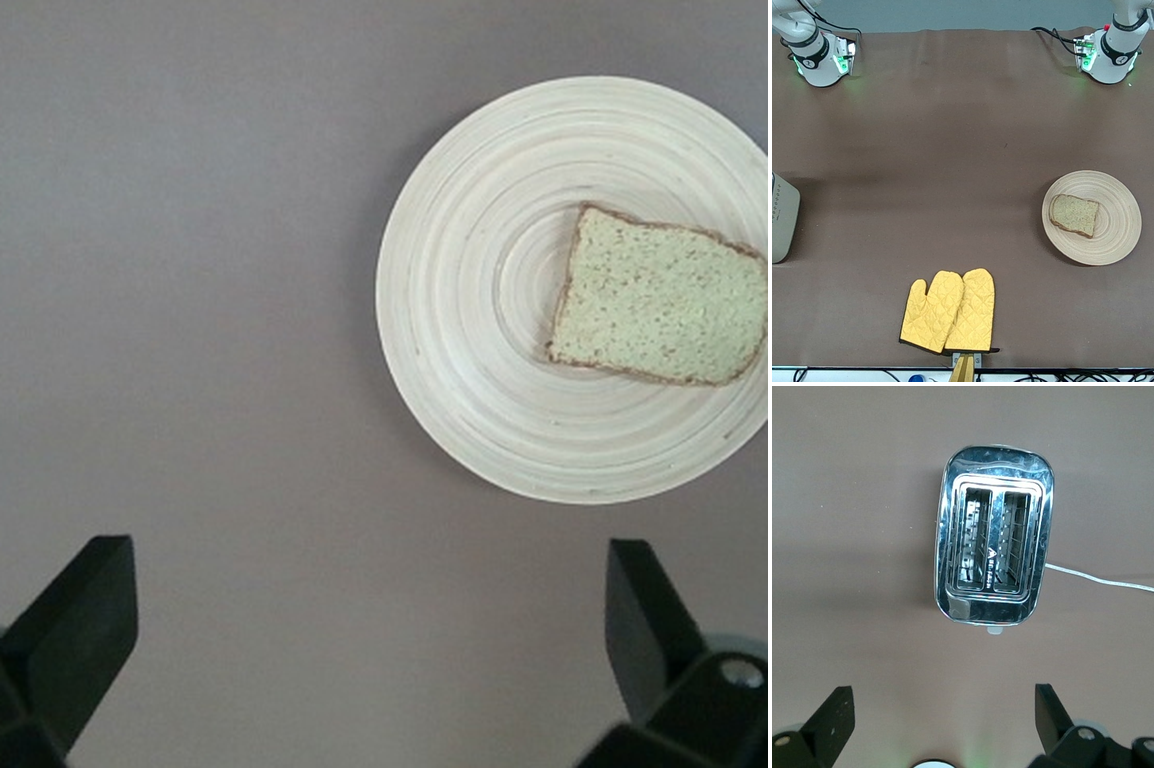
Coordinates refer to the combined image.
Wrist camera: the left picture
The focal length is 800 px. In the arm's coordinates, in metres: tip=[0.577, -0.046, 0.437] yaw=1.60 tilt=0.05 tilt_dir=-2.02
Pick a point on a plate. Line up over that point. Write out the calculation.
Plate: at (478, 316)
Going straight down, the gripper lands at: (435, 332)
Gap right in the picture ≈ 0.030 m
Gap up in the picture ≈ 0.009 m
Picture right, in the arm's axes = (cos(yaw), sin(yaw)) = (cos(1.60), sin(1.60)) = (-0.029, 1.000)
Picture up, in the arm's axes = (-sin(yaw), cos(yaw)) = (-1.000, -0.029)
Move = gap right × picture right + gap up × picture up = 0.030 × (-0.029, 1.000) + 0.009 × (-1.000, -0.029) = (-0.010, 0.030) m
Target = tip + move = (0.577, -0.046) + (-0.010, 0.030) = (0.567, -0.016) m
Length of the move = √((-0.010)² + 0.030²) = 0.032 m
Already lined up (within 0.02 m)? 0.032 ≥ 0.02, so no
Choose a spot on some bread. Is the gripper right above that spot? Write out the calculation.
Bread: at (663, 324)
Going straight down, the gripper lands at: (435, 332)
Gap right in the picture ≈ 0.161 m
Gap up in the picture ≈ 0.003 m
Picture right, in the arm's axes = (cos(yaw), sin(yaw)) = (cos(1.60), sin(1.60)) = (-0.029, 1.000)
Picture up, in the arm's axes = (-sin(yaw), cos(yaw)) = (-1.000, -0.029)
Move = gap right × picture right + gap up × picture up = 0.161 × (-0.029, 1.000) + 0.003 × (-1.000, -0.029) = (-0.008, 0.161) m
Target = tip + move = (0.577, -0.046) + (-0.008, 0.161) = (0.569, 0.115) m
Length of the move = √((-0.008)² + 0.161²) = 0.161 m
Lined up (within 0.02 m)? 0.161 ≥ 0.02, so no
